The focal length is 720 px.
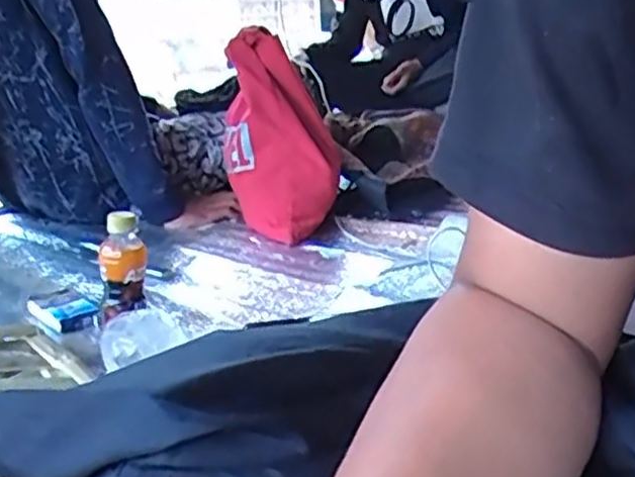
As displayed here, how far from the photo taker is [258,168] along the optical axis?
3.914 ft

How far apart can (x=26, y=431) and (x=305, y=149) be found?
90.8 cm

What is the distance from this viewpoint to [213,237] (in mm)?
1231

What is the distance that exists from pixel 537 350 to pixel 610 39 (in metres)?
0.132

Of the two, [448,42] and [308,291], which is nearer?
[308,291]

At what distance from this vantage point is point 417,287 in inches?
38.55

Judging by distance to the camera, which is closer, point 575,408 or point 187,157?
point 575,408

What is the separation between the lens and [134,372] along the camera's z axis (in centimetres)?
35.7

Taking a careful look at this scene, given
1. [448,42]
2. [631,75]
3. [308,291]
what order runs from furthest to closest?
[448,42], [308,291], [631,75]

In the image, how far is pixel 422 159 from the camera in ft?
4.644

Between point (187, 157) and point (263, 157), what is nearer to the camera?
point (263, 157)

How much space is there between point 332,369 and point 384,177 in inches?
39.86

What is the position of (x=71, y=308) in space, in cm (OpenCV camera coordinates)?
(-29.5, 8.4, 86.6)

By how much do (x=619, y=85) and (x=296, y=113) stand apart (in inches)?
37.50

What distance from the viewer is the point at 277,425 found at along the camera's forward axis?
30.8 cm

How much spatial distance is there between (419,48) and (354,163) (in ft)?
3.387

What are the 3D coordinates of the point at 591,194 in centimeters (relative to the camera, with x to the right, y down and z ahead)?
(11.2, -1.8, 29.8)

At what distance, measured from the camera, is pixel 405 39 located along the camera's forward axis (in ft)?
7.195

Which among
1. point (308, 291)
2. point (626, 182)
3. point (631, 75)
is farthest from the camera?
point (308, 291)

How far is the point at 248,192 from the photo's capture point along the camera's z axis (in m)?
1.191

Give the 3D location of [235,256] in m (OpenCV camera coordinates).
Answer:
(-0.127, 0.027, 1.117)

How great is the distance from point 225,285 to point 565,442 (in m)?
0.715

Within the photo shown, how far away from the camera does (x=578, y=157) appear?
11.41 inches
